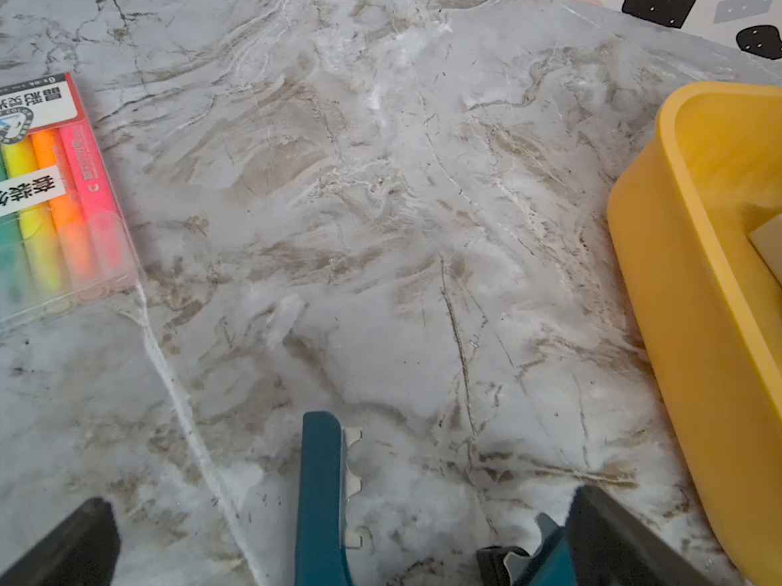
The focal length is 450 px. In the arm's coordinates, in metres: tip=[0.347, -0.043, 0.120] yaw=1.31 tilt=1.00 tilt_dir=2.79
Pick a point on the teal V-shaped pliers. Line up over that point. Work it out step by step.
Teal V-shaped pliers: at (321, 512)
Where the gripper would land: (301, 527)
Offset right in the picture ≈ 0.007 m
Offset up in the picture ≈ 0.005 m
Picture right, in the arm's axes = (cos(yaw), sin(yaw)) = (cos(1.31), sin(1.31)) = (0.258, 0.966)
Picture up, in the arm's axes = (-sin(yaw), cos(yaw)) = (-0.966, 0.258)
Move = offset right × picture right + offset up × picture up = 0.007 × (0.258, 0.966) + 0.005 × (-0.966, 0.258) = (-0.003, 0.008) m
New position = tip + move = (0.347, -0.043) + (-0.003, 0.008) = (0.344, -0.035) m
Distance to move = √((-0.003)² + 0.008²) = 0.009 m
Already lined up (within 0.02 m)? 0.009 < 0.02, so yes
